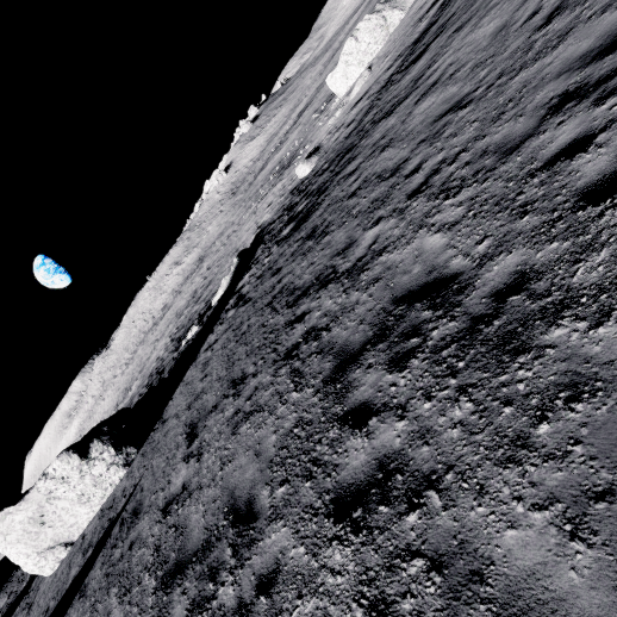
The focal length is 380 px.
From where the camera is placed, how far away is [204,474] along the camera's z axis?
7721 millimetres

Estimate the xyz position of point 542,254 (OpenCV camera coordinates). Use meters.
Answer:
(2.44, -0.57, 3.85)

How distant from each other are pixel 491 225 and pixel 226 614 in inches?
223

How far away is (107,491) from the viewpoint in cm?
1386

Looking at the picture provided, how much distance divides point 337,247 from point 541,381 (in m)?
6.96

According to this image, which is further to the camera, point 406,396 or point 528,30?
point 528,30

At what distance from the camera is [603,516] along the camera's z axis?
226 cm

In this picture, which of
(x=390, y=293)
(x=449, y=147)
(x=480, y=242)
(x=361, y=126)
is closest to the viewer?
(x=480, y=242)

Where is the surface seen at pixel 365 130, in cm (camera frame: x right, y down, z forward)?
(236, -741, 1532)

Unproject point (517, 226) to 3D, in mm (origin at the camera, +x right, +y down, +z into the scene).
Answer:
(2500, -982, 4409)

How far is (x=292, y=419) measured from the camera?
6.12 m

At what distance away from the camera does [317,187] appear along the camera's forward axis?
17.0 meters

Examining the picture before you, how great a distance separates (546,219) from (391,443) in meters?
2.98

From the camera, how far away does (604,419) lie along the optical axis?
2.54 meters

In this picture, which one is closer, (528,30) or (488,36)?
(528,30)

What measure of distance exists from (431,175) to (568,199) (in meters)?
3.64

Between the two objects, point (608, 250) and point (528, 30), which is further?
point (528, 30)

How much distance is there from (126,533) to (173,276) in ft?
236

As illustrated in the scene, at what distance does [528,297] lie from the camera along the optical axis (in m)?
3.69

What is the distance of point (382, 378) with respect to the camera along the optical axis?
15.9ft

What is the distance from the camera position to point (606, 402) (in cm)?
259

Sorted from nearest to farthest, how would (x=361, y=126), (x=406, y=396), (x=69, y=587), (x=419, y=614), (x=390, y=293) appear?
(x=419, y=614)
(x=406, y=396)
(x=390, y=293)
(x=69, y=587)
(x=361, y=126)

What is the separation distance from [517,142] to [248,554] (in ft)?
22.1
